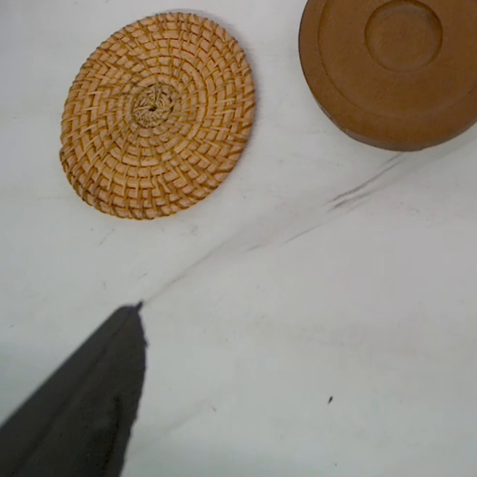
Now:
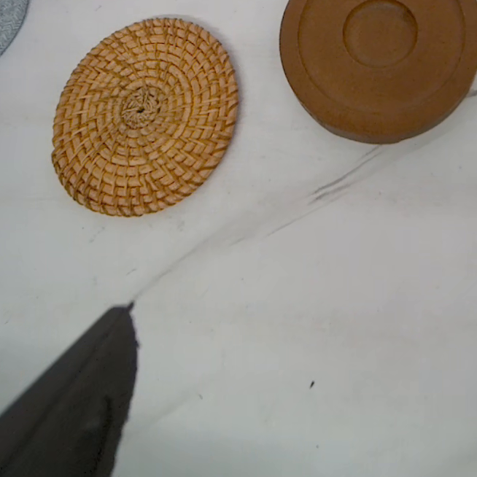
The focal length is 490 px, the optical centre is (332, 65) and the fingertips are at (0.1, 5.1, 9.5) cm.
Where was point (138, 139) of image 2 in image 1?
[150, 139]
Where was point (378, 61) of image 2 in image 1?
[401, 65]
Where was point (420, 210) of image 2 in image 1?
[443, 221]
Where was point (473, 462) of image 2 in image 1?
out of view
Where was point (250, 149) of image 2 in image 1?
[267, 152]
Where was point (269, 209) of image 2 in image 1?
[286, 216]
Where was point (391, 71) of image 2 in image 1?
[414, 75]
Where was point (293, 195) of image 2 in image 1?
[311, 201]
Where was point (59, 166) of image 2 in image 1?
[67, 165]
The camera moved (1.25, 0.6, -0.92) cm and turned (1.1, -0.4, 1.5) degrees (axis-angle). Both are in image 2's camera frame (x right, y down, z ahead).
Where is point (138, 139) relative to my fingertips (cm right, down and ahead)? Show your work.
Same point in image 1: (150, 139)
Lens distortion: small
Corrected for the turn = (150, 139) rotated by (-1.1, 0.4, -1.5) degrees = (155, 153)
Disparity in x = 155 - 138 = 17 px
Pixels from centre = 155 - 332 = -177 px
Depth = (focal length * move right - pixels from centre * move ahead) / disparity = (490 * 1.25 - (-177) * (-0.92)) / 17 = (612.5 - 162.84) / 17 = 449.66 / 17 = 26.5 cm
Right of the camera ≈ -10.4 cm
Down from the camera ≈ 3.7 cm
From the fingertips = (right, down, depth) - fingertips = (-10.4, 3.7, 26.5) - (0.1, 5.1, 9.5) = (-10.5, -1.4, 17.0) cm
Between the fingers? no
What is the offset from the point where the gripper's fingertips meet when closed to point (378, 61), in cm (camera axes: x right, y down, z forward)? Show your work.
Same point in image 1: (401, 65)
Lens distortion: small
Corrected for the turn = (401, 65) rotated by (-1.1, 0.4, -1.5) degrees = (405, 73)
Disparity in x = 405 - 378 = 27 px
Pixels from centre = 405 - 332 = 73 px
Depth = (focal length * move right - pixels from centre * move ahead) / disparity = (490 * 1.25 - 73 * (-0.92)) / 27 = (612.5 - (-67.16)) / 27 = 679.66 / 27 = 25.2 cm
Right of the camera = (x - centre x) * depth / focal length = (378 - 332) * 25.2 / 490 = 2.4 cm
Down from the camera = (y - centre y) * depth / focal length = (61 - 65) * 25.2 / 490 = -0.2 cm
From the fingertips = (right, down, depth) - fingertips = (2.4, -0.2, 25.2) - (0.1, 5.1, 9.5) = (2.3, -5.3, 15.7) cm
Between the fingers? no
